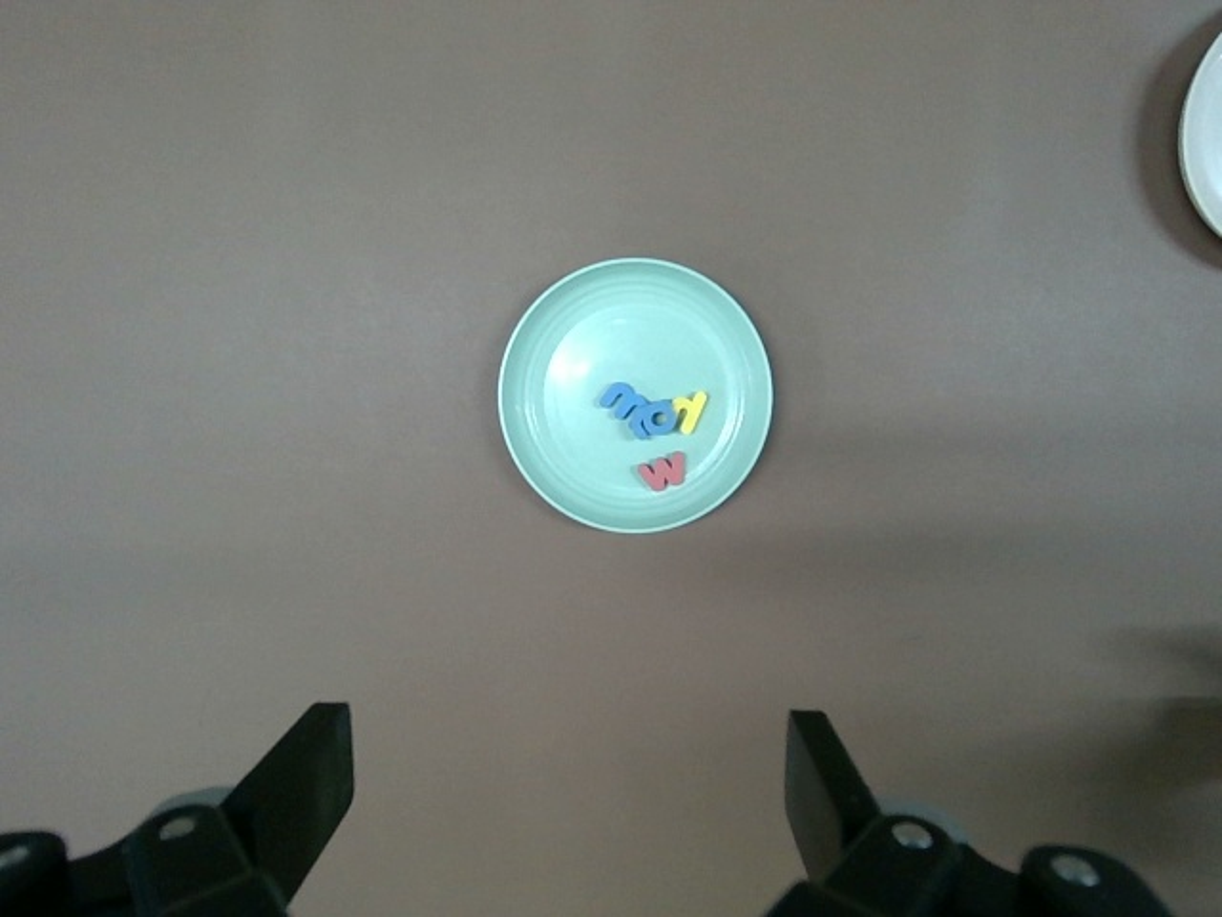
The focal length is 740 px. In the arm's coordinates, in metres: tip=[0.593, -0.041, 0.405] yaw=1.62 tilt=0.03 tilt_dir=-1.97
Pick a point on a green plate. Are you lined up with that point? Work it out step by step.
Green plate: at (642, 323)
Going straight down, the gripper lands at: (616, 508)
Offset right in the picture ≈ 0.021 m
Offset up in the picture ≈ 0.138 m
Picture right, in the arm's axes = (cos(yaw), sin(yaw)) = (cos(1.62), sin(1.62)) = (-0.049, 0.999)
Picture up, in the arm's axes = (-sin(yaw), cos(yaw)) = (-0.999, -0.049)
Move = offset right × picture right + offset up × picture up = 0.021 × (-0.049, 0.999) + 0.138 × (-0.999, -0.049) = (-0.139, 0.014) m
Goal = tip + move = (0.593, -0.041) + (-0.139, 0.014) = (0.454, -0.027) m
Length of the move = √((-0.139)² + 0.014²) = 0.140 m
Lined up (within 0.02 m)? 0.140 ≥ 0.02, so no
